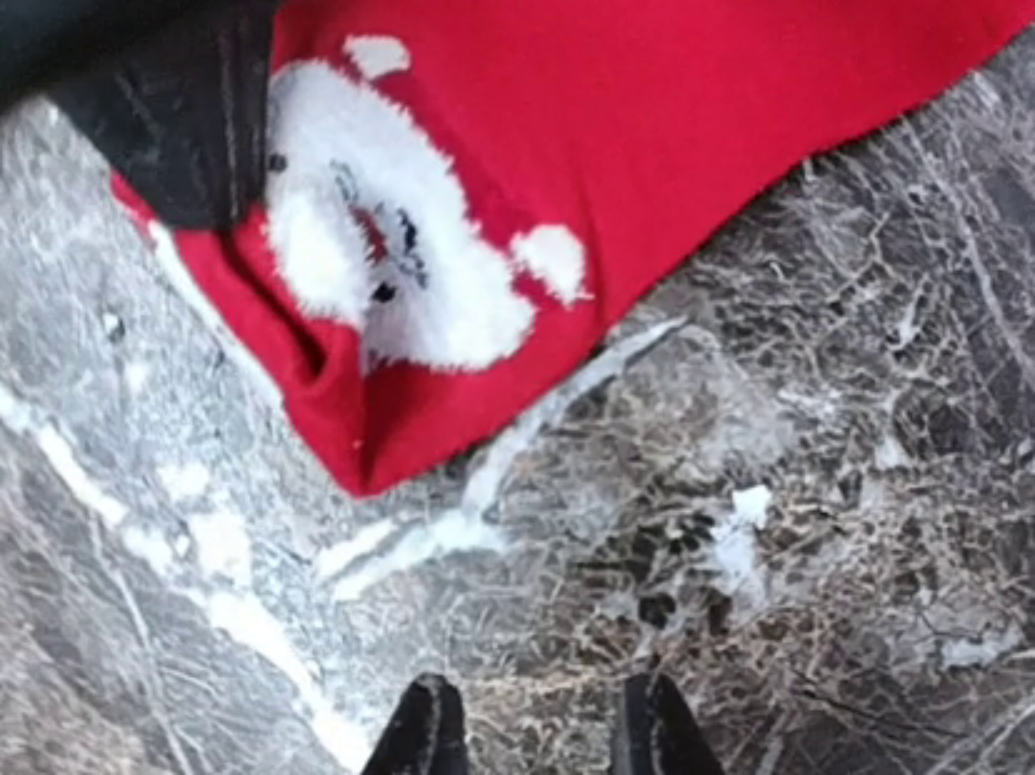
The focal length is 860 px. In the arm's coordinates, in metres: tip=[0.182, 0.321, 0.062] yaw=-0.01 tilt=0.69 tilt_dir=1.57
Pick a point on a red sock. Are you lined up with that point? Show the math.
Red sock: pixel (541, 96)
Spot straight below the gripper: (546, 634)
Offset right in the picture ~ -0.001 m
Offset up in the picture ~ 0.087 m
Picture right, in the arm's axes = (cos(yaw), sin(yaw)) = (cos(-0.01), sin(-0.01)) = (1.000, -0.010)
Picture up, in the arm's axes = (-sin(yaw), cos(yaw)) = (0.010, 1.000)
Move = offset right * picture right + offset up * picture up = -0.001 * (1.000, -0.010) + 0.087 * (0.010, 1.000) = (0.000, 0.087) m
New position = tip + move = (0.182, 0.321) + (0.000, 0.087) = (0.182, 0.408) m
Distance to move = sqrt(0.000**2 + 0.087**2) = 0.087 m
Lined up (within 0.02 m)? 0.087 >= 0.02, so no
